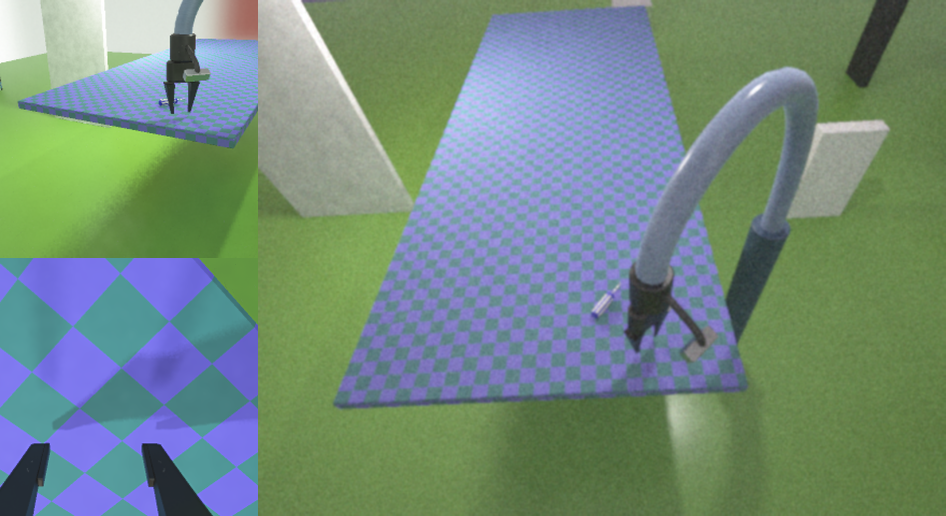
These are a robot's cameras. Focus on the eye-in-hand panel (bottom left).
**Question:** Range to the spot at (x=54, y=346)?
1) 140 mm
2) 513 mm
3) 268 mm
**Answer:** 1

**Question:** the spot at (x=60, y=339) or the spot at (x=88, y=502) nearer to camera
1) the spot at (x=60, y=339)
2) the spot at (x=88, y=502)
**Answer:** 1

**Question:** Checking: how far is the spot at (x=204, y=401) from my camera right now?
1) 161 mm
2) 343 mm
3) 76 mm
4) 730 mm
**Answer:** 1

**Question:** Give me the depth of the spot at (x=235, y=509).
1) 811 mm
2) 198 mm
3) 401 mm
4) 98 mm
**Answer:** 2

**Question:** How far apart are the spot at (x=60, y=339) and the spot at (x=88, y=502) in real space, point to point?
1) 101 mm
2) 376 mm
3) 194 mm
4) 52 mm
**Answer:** 1

